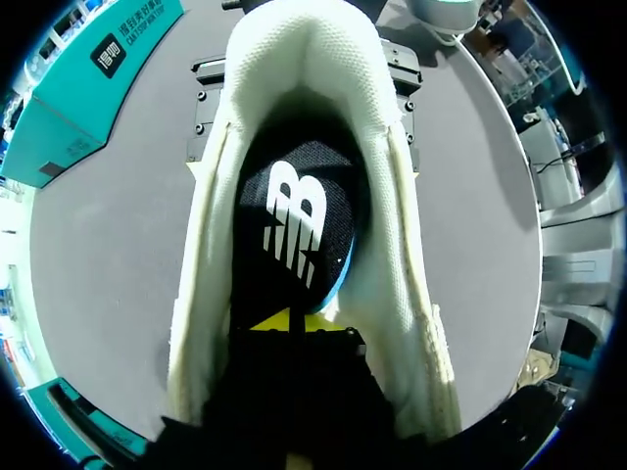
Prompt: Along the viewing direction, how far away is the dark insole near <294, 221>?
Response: 91 millimetres

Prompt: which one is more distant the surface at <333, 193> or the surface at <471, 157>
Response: The surface at <471, 157>

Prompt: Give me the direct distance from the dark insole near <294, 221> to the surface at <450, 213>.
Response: 149 millimetres

